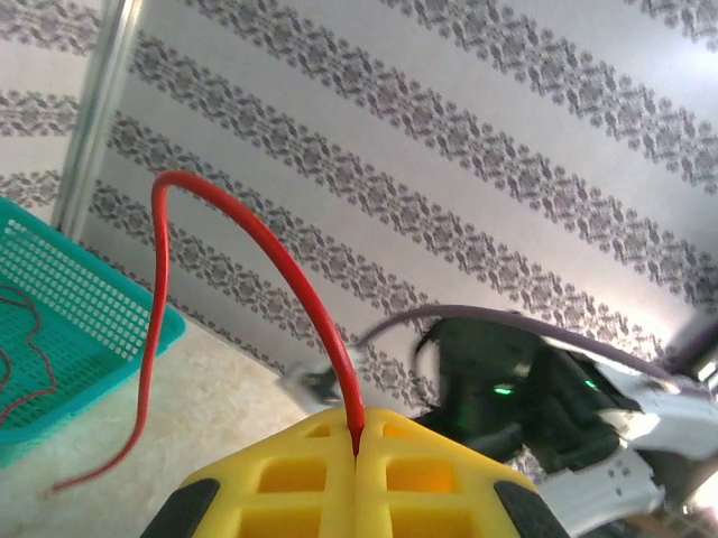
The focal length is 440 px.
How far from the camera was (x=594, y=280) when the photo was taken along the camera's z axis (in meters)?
0.662

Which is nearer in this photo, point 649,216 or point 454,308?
point 454,308

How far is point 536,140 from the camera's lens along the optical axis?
617 millimetres

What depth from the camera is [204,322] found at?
0.836m

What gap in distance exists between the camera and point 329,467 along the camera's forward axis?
0.225 ft

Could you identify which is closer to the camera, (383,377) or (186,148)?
(186,148)

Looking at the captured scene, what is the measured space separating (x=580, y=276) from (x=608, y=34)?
32.9 cm

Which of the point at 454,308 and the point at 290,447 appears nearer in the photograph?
the point at 290,447

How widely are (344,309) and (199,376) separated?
0.258 meters

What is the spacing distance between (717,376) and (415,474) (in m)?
0.793

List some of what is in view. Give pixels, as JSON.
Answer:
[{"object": "red cable", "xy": [269, 252]}]

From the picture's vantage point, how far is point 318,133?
0.679 meters

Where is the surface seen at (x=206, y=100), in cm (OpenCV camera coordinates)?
(-23.0, -27.5, 69.9)

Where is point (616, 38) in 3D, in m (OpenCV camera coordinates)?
(0.339, -0.300, 0.558)

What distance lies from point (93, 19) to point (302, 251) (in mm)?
465

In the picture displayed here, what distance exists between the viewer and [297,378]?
288mm

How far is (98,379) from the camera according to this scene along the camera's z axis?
56.7 centimetres

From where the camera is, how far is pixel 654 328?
0.665 meters
